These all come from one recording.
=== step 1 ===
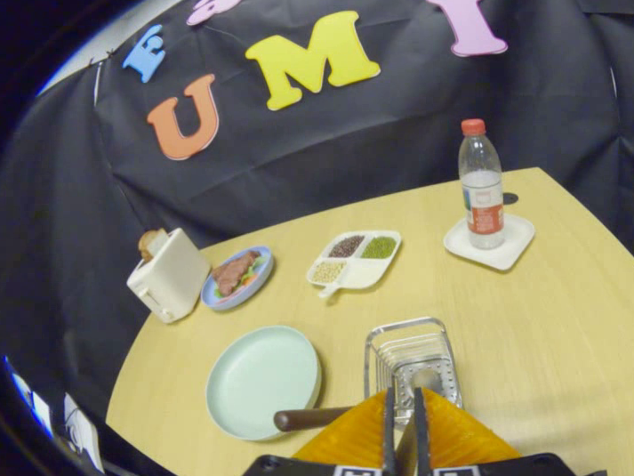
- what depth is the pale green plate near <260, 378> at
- 36.5 cm
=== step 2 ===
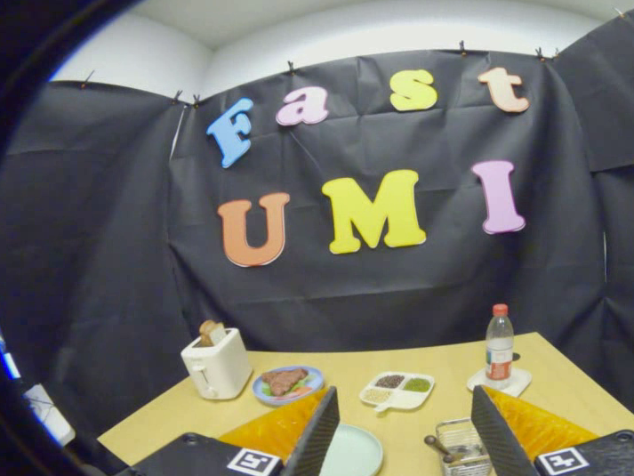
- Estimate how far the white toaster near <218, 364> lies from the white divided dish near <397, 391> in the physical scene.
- 44.3 cm
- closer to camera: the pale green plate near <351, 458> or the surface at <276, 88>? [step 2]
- The pale green plate near <351, 458>
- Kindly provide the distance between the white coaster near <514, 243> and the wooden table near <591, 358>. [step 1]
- 24.3 cm
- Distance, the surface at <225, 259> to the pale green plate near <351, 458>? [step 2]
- 100.3 cm
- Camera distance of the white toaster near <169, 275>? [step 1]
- 60.2 cm
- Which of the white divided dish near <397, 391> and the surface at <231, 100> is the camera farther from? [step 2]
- The surface at <231, 100>
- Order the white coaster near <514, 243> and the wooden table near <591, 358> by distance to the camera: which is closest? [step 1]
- The wooden table
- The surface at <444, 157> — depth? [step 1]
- 76.4 cm
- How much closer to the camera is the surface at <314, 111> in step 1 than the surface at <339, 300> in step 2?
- 25.3 cm
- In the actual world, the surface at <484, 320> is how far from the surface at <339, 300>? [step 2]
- 55.5 cm
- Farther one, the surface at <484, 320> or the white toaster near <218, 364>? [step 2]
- The surface at <484, 320>
